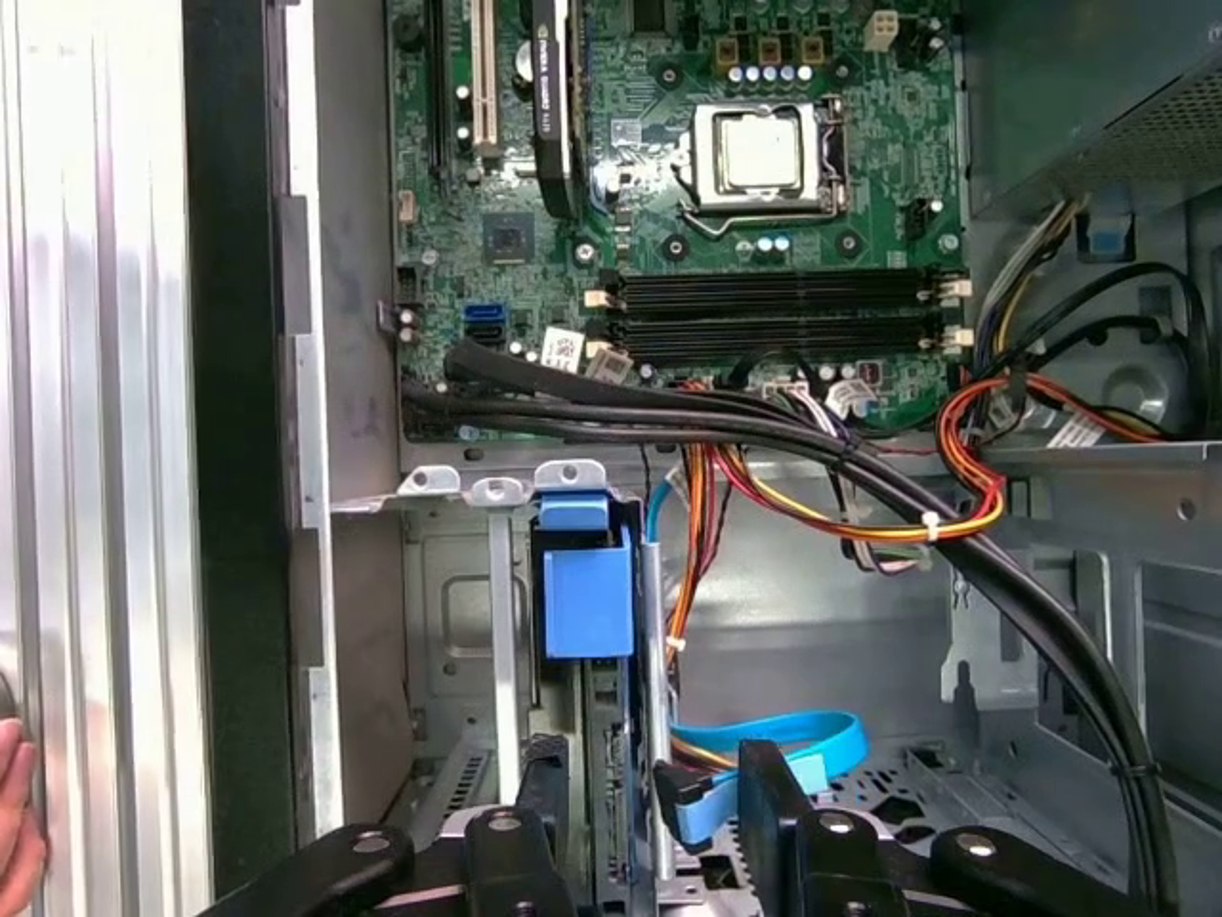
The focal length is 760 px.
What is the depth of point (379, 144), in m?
0.306
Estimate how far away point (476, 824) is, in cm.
11.1
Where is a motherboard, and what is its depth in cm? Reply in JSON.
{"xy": [655, 191], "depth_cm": 32.3}
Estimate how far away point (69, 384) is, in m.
0.337
